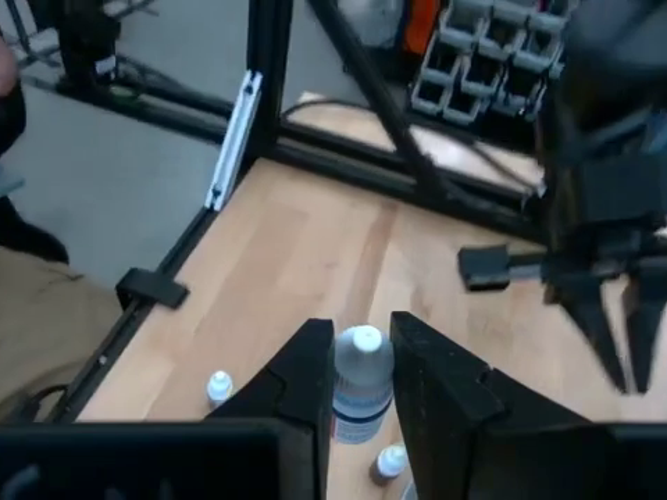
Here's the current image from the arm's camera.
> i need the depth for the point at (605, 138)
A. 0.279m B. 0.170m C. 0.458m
A
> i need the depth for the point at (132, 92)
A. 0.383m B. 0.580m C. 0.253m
B
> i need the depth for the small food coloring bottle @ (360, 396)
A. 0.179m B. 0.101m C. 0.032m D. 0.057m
B
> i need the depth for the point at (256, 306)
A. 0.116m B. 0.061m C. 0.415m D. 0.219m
C
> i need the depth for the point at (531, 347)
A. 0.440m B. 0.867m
A
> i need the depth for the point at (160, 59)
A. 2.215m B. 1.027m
A
